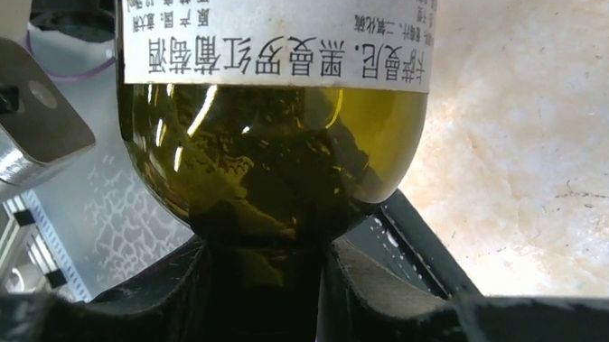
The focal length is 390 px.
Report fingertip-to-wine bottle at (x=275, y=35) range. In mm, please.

Estimated at 79mm.

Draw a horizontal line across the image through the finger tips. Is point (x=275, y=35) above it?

Yes.

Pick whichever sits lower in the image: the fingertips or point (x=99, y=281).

In the image, point (x=99, y=281) appears lower than the fingertips.

